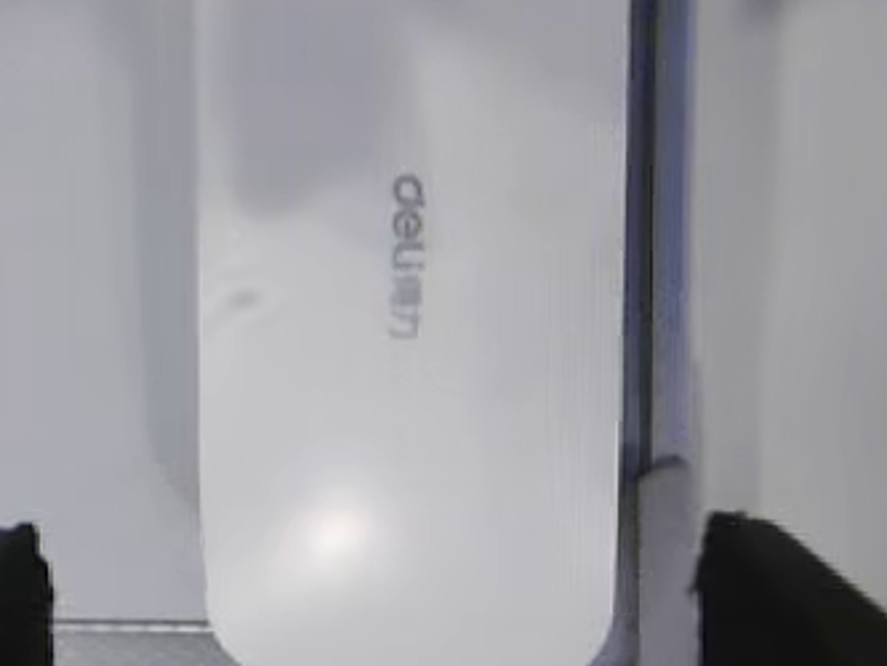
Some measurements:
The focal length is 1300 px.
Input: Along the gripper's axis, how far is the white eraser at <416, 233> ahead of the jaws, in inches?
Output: 3.1 inches.
